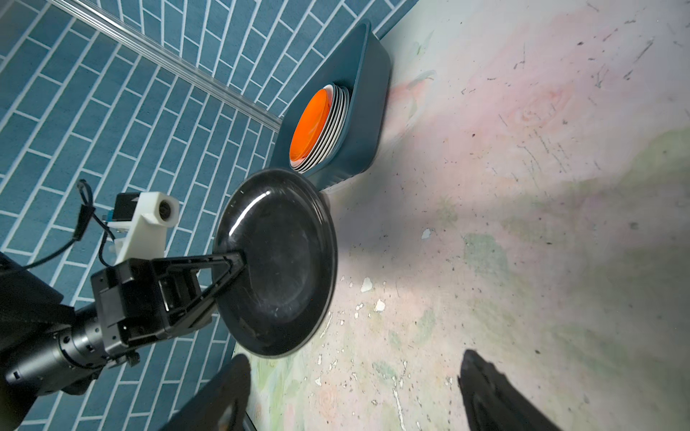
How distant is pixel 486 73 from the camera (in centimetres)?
26.2

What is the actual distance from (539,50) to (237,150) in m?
0.758

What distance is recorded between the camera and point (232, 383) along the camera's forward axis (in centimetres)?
8.0

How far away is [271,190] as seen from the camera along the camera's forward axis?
0.217 metres

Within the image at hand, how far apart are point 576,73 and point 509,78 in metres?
0.055

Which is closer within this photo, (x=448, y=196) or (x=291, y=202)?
(x=291, y=202)

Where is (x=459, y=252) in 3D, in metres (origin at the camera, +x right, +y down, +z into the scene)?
(0.101, 0.023, 0.227)

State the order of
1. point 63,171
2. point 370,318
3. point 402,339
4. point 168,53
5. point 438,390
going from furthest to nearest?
point 168,53
point 63,171
point 370,318
point 402,339
point 438,390

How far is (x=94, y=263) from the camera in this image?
0.541m

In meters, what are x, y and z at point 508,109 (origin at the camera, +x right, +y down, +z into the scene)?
(0.150, -0.104, 0.230)

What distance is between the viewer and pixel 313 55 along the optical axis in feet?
1.934

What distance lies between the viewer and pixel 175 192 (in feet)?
2.131

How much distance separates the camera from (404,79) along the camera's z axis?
38.2 cm

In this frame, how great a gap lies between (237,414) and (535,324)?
187 millimetres

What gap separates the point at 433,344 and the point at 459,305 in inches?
1.62

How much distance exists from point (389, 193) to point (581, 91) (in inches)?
7.79

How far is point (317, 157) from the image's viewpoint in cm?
45.8

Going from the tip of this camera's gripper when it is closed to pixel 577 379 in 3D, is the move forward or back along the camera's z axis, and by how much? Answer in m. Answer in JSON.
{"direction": "forward", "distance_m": 0.050}

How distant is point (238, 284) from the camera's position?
0.231 metres

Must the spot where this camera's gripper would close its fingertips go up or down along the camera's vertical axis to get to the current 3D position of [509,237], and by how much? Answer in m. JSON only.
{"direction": "up", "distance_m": 0.041}

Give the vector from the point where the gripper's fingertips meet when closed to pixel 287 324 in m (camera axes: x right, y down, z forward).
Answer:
(-0.051, 0.026, 0.106)

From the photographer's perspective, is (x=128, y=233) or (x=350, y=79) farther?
(x=350, y=79)

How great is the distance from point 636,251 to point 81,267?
85.0 centimetres

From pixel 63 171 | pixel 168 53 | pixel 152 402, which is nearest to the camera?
pixel 63 171

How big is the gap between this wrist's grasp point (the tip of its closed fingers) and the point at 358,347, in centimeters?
21.4

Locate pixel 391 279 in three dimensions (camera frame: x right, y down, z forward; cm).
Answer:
(4.8, 5.9, 28.1)
